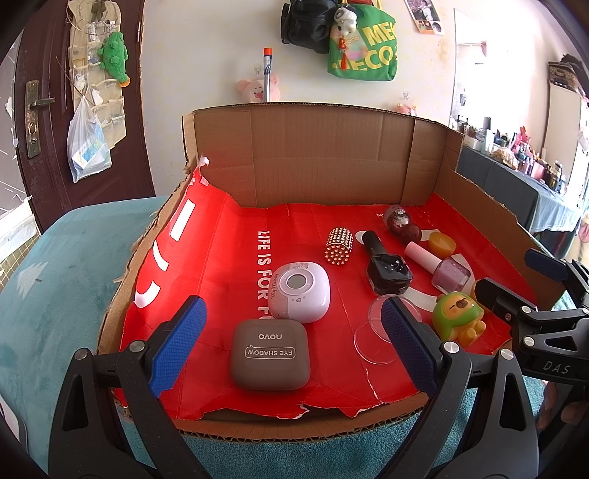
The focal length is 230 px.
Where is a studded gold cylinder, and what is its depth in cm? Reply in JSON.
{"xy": [338, 246], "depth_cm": 20.3}
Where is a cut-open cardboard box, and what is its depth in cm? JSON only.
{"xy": [324, 155], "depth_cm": 27.0}
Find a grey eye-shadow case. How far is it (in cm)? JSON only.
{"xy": [269, 356], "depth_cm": 12.0}
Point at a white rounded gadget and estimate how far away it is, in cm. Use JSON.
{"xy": [300, 291], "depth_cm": 15.4}
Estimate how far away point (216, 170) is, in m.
0.263
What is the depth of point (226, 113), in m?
0.226
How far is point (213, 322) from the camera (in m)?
0.149
